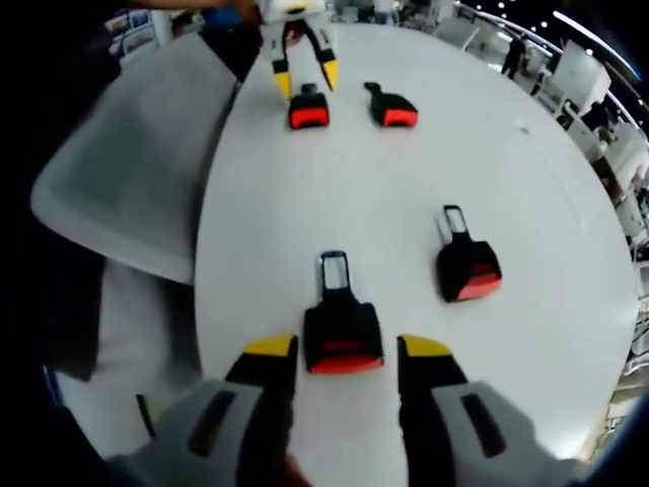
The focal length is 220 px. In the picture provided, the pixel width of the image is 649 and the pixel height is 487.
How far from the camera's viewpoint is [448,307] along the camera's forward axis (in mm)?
156

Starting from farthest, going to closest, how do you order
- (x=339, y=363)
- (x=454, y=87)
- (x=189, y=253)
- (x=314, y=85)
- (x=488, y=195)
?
(x=454, y=87) > (x=314, y=85) > (x=488, y=195) > (x=189, y=253) > (x=339, y=363)

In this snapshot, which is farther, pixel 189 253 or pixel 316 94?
pixel 316 94

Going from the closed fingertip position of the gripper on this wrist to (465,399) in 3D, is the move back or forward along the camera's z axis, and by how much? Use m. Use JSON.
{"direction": "back", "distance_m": 0.075}

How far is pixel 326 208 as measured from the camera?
0.635ft

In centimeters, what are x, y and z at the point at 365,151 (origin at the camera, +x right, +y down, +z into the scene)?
(3.6, -10.8, 22.6)

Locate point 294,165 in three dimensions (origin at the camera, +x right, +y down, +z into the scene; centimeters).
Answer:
(-4.2, -8.6, 21.7)

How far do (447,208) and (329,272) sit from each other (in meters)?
0.13

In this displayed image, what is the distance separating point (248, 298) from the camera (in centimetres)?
15.9

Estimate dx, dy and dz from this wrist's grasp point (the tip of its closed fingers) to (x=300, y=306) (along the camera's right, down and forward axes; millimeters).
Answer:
(-29, -15, 32)

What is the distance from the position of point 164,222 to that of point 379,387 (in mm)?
235

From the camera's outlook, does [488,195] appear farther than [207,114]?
No

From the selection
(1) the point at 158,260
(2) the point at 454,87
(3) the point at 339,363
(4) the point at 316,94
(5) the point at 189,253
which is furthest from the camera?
(2) the point at 454,87

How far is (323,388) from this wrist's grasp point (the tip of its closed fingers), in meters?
0.04

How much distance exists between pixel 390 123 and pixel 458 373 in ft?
0.89

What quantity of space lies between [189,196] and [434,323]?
0.28 metres

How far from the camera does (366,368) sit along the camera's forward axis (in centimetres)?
11.5

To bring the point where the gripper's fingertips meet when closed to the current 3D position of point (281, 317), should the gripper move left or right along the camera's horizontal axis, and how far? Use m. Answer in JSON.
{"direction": "left", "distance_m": 0.044}

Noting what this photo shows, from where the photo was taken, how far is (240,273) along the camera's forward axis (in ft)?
0.55

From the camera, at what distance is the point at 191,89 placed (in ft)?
0.66

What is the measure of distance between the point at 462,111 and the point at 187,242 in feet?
1.58

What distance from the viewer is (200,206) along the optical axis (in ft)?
0.71

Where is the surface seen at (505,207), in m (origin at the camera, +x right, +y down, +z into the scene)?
(0.214, -0.048, 0.201)

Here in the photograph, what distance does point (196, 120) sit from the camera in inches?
8.77

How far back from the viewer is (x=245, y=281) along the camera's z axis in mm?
165

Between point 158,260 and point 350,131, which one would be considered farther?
point 350,131

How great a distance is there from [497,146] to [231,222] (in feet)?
1.33
